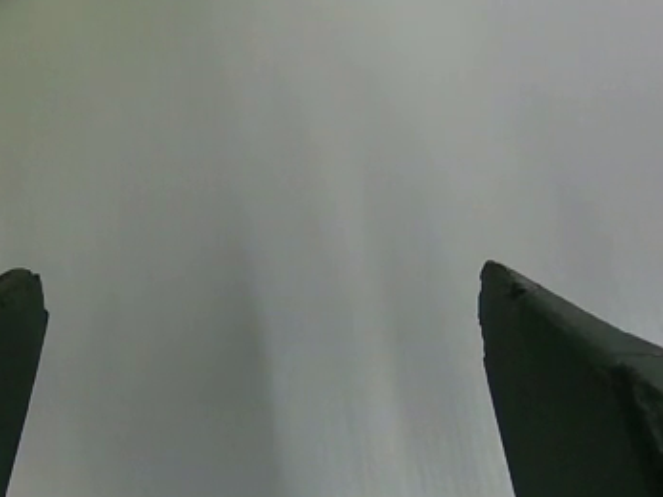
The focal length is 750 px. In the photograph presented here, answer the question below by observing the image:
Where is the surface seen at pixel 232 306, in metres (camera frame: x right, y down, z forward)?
(-0.033, 0.019, 0.248)

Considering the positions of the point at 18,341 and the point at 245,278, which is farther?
the point at 245,278

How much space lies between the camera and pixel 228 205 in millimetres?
254

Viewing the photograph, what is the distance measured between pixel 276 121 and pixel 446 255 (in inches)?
2.92

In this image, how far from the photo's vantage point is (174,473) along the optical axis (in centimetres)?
23.7

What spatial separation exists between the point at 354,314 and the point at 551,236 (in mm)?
71

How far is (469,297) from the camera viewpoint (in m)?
0.252

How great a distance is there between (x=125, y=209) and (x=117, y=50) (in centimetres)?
6.0

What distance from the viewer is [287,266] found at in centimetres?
25.1

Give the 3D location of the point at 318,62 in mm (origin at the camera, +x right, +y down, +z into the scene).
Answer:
(-5, -67, 266)

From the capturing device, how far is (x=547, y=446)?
0.118 m

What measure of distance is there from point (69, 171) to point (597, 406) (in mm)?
203

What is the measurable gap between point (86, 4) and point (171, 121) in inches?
2.28

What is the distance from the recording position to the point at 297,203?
0.838 feet

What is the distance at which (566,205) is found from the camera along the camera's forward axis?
0.260 m

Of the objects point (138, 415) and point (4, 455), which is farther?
point (138, 415)

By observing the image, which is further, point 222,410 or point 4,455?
point 222,410

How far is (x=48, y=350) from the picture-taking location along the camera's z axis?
0.795 feet

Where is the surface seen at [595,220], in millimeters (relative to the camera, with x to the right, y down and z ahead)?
(87, -10, 259)

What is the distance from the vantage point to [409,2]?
272 millimetres

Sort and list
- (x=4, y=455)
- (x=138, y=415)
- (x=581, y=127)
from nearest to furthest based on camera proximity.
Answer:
(x=4, y=455) < (x=138, y=415) < (x=581, y=127)

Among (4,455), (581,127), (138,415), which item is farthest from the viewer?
(581,127)

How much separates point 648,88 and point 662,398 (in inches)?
8.21
